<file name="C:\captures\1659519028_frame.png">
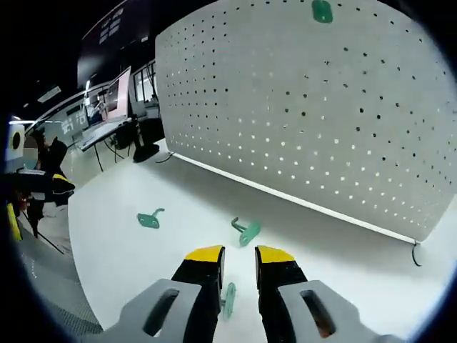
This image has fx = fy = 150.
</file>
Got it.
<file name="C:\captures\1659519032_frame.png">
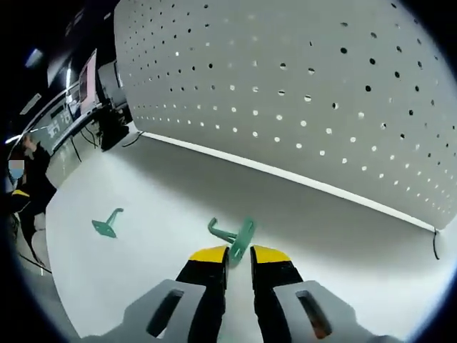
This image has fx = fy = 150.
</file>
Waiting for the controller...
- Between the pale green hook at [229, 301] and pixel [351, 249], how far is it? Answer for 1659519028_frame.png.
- The straight-line distance between pixel [351, 249] and the pale green hook at [229, 301] is 18.7 cm.
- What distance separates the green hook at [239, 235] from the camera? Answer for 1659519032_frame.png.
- The estimated depth of the green hook at [239, 235] from the camera is 13.0 cm.
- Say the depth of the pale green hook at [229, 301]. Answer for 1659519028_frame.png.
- The pale green hook at [229, 301] lies at roughly 11.4 cm from the camera.
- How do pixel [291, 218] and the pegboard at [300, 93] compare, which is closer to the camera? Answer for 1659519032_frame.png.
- Between the pegboard at [300, 93] and pixel [291, 218], the nearer to the camera turns out to be the pegboard at [300, 93].
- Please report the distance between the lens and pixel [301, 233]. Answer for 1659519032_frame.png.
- The distance between the lens and pixel [301, 233] is 12.9 cm.
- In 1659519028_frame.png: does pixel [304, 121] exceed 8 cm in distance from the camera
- Yes.
